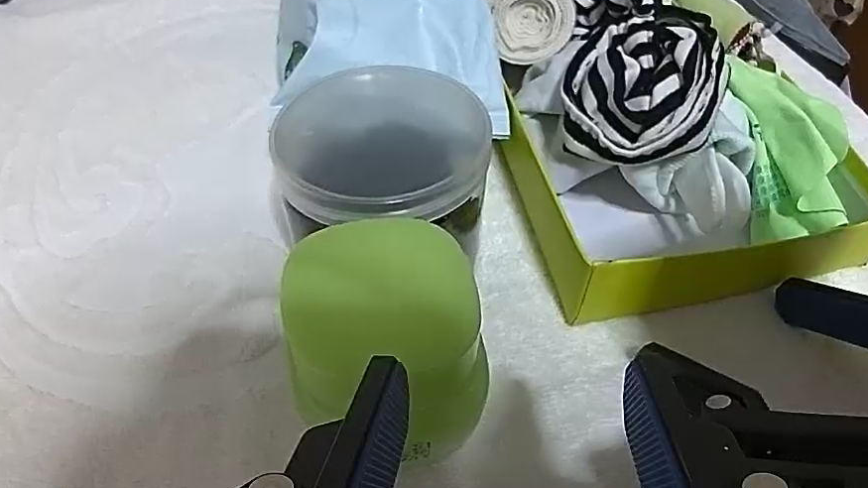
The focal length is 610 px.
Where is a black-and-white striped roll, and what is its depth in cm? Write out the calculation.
Location: (648, 79)
Edge pixels: (560, 97), (726, 73)
Apparent size = sqrt((726 - 560)^2 + (97 - 73)^2) = 168 px
Actual size ≈ 6.3 cm
Distance from the camera = focal length * actual size / apparent size = 610 * 6.3 / 168 = 22.9 cm
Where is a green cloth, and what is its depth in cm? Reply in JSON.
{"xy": [802, 138], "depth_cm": 24.3}
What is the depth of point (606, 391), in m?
0.20
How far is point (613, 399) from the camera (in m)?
0.19
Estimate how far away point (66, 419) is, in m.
0.16
